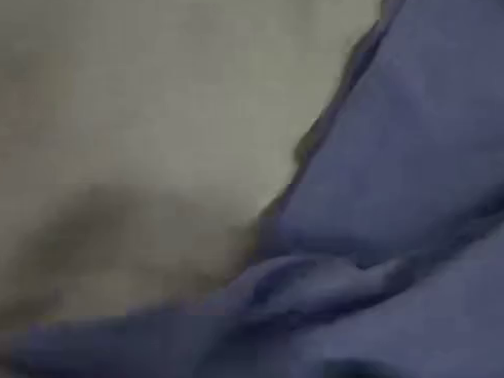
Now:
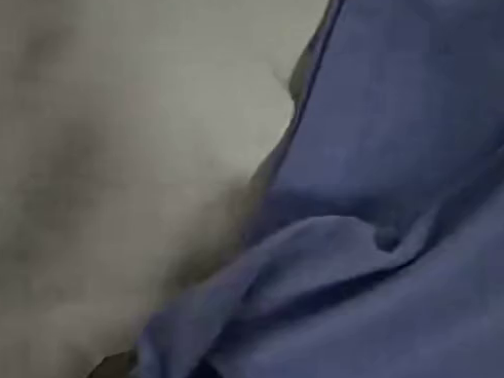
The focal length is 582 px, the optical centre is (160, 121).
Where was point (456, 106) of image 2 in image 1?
[426, 198]
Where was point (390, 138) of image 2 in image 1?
[366, 213]
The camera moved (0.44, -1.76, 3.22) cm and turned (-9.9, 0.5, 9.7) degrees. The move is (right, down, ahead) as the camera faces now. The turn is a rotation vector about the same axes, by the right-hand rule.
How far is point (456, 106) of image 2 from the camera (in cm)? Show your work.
In image 1: (426, 198)
Lens distortion: too large to triangulate
Depth ≈ 16.1 cm
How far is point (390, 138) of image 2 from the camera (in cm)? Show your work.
In image 1: (366, 213)
Lens distortion: too large to triangulate
Depth ≈ 15.1 cm
